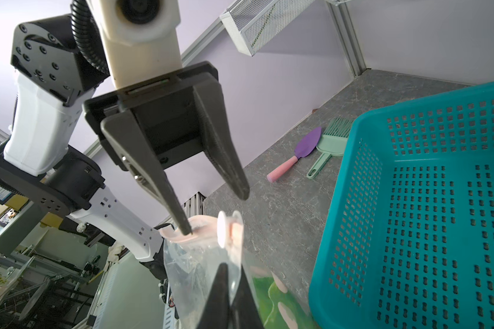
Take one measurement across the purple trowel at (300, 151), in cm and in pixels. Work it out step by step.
Physical span ≈ 20.7 cm
Endpoints: (271, 182), (321, 130)
Apparent span = sqrt((321 - 271)^2 + (182 - 130)^2) = 72 px
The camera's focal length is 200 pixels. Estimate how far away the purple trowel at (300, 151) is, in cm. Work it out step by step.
Distance from the camera = focal length * physical span / apparent span = 200 * 20.7 / 72 = 57.5 cm
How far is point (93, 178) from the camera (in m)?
0.40
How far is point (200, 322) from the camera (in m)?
0.06
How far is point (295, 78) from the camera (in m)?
0.66
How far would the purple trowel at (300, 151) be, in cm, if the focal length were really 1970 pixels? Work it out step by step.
Distance from the camera = focal length * physical span / apparent span = 1970 * 20.7 / 72 = 566.4 cm
